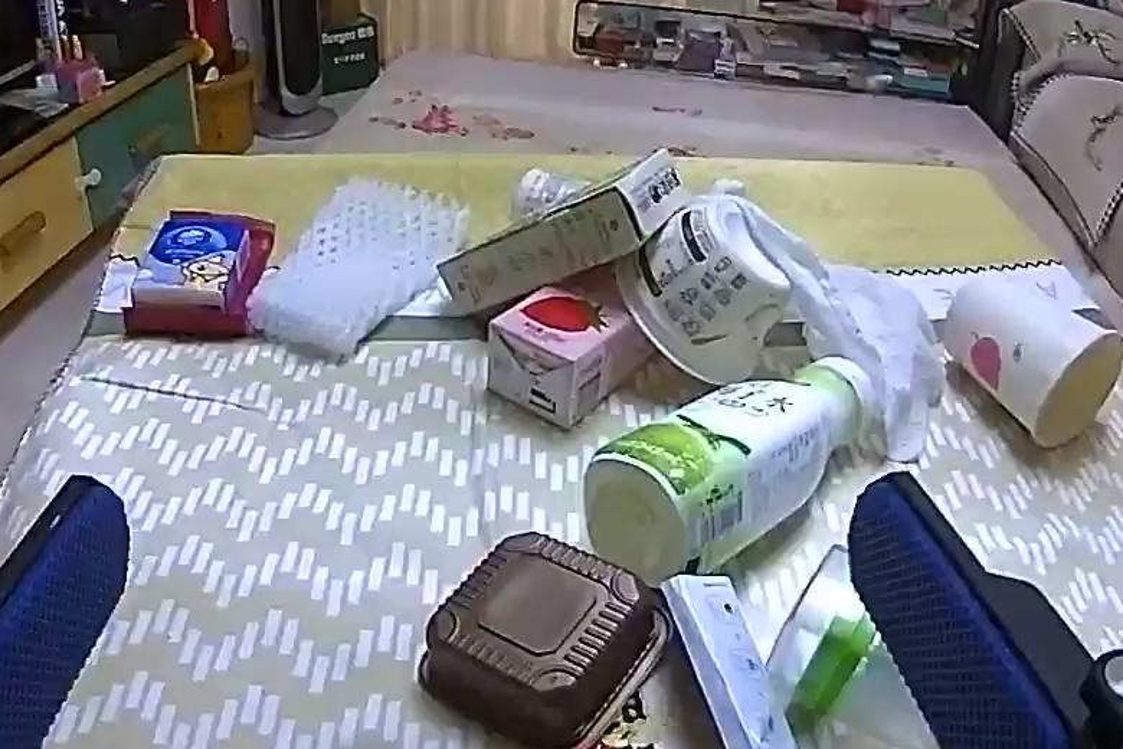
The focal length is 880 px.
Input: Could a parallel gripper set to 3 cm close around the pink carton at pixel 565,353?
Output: No.
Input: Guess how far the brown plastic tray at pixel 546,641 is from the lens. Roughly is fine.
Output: Approx. 27 cm.
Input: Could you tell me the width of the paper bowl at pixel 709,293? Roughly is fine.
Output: Approx. 7 cm.
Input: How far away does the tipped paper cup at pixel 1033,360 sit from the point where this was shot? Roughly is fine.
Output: Approx. 37 cm.
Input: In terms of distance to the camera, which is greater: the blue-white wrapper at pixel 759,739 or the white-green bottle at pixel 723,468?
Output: The white-green bottle.
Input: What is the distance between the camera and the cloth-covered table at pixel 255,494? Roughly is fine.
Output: Approx. 37 cm.
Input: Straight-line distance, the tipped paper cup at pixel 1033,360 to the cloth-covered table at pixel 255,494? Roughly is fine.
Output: Approx. 38 cm.
